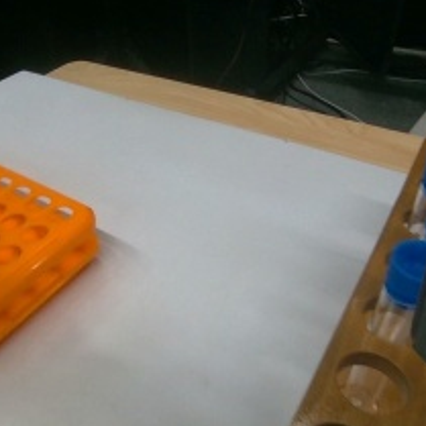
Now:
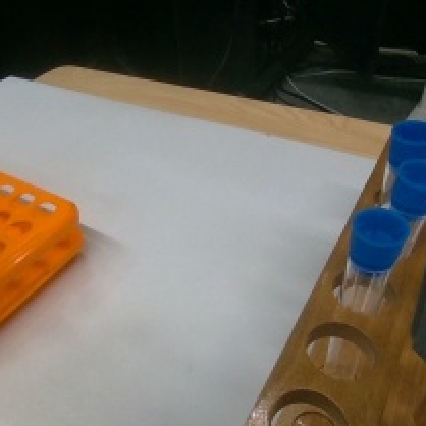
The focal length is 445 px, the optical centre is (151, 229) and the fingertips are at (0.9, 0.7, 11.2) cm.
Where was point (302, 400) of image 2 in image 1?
out of view
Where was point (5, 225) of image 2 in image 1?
[20, 228]
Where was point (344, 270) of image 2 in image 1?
[376, 297]
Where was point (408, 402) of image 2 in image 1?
out of view
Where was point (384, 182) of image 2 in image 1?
[415, 204]
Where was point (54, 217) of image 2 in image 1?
[71, 221]
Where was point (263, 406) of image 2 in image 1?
out of view
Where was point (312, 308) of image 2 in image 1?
[342, 336]
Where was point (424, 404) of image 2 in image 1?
out of view
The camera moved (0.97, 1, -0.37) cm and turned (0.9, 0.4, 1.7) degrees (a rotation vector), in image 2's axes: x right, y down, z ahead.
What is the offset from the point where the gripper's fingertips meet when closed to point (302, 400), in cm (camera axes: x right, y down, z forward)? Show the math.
Match in image 1: out of view, so can't triangulate
Estimated depth ≈ 14.5 cm
Right of the camera = (x - centre x) × depth / focal length = (302 - 151) × 14.5 / 445 = 4.9 cm
Down from the camera = (y - centre y) × depth / focal length = (400 - 229) × 14.5 / 445 = 5.6 cm
From the fingertips = (right, down, depth) - fingertips = (4.9, 5.6, 14.5) - (0.9, 0.7, 11.2) = (4.0, 4.9, 3.3) cm
Is that point where the fingertips would close? no
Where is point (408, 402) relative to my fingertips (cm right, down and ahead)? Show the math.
Match in image 1: out of view, so can't triangulate
Estimated depth ≈ 20.3 cm
Right of the camera = (x - centre x) × depth / focal length = (408 - 151) × 20.3 / 445 = 11.7 cm
Down from the camera = (y - centre y) × depth / focal length = (402 - 229) × 20.3 / 445 = 7.9 cm
From the fingertips = (right, down, depth) - fingertips = (11.7, 7.9, 20.3) - (0.9, 0.7, 11.2) = (10.8, 7.2, 9.1) cm
Is that point where the fingertips would close? no
